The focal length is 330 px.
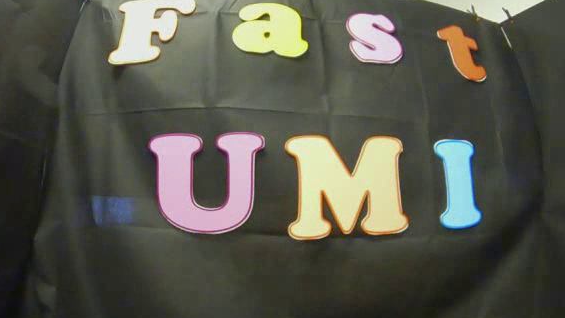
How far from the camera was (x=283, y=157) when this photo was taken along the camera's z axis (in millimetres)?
840

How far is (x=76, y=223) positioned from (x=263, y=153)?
57.7 cm

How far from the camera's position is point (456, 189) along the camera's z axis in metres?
0.839

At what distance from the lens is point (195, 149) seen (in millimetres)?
828

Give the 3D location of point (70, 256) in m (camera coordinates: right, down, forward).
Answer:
(-0.593, 0.314, 0.715)

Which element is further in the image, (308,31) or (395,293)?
(308,31)

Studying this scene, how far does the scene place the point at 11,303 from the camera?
1.641ft

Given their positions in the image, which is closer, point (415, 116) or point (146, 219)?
point (146, 219)

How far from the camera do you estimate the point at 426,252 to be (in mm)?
804

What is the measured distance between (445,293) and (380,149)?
1.703 ft

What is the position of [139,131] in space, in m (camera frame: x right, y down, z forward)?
(-0.403, -0.097, 0.839)

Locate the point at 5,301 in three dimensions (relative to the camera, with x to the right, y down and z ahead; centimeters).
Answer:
(-65.8, 39.5, 47.7)

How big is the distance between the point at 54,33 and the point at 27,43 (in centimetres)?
17.4

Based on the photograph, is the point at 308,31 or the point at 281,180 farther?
the point at 308,31

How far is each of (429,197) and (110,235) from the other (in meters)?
0.913

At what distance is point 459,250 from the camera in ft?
2.650

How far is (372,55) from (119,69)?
80.4cm

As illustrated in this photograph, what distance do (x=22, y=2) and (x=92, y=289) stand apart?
3.234ft

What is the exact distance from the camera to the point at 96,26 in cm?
92.0

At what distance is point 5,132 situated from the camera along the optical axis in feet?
1.833

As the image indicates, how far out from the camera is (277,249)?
78.3 centimetres
